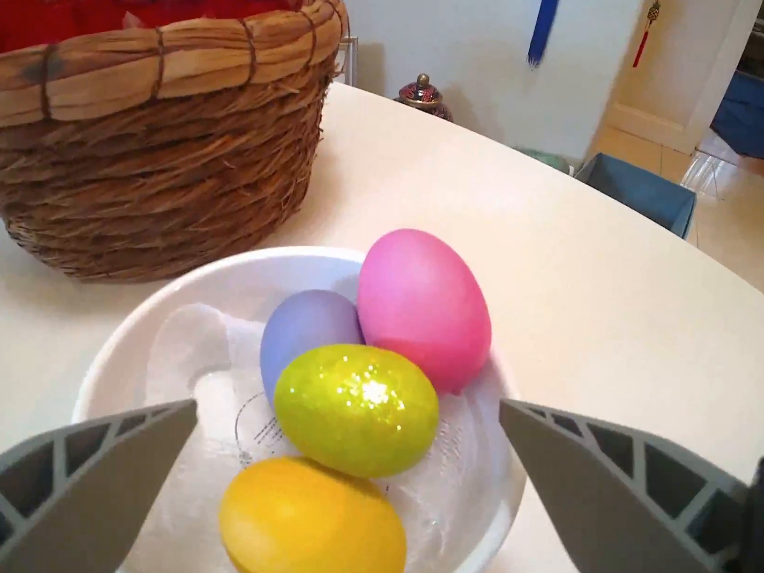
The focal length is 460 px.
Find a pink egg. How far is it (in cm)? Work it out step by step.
Location: (421, 305)
Endpoints: (363, 263), (488, 350)
Size in the image = sqrt((488 - 363)**2 + (350 - 263)**2) = 152 px
Physical size ~ 4.8 cm
Distance = focal length * physical size / size in the image = 460 * 4.8 / 152 = 14.5 cm
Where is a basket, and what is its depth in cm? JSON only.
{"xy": [129, 153], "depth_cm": 18.4}
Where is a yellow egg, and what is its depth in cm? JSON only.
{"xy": [308, 534], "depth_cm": 10.9}
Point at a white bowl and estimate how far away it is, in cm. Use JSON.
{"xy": [242, 286], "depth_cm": 18.3}
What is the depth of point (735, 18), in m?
1.680
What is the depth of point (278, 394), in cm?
12.1
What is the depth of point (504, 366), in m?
0.149
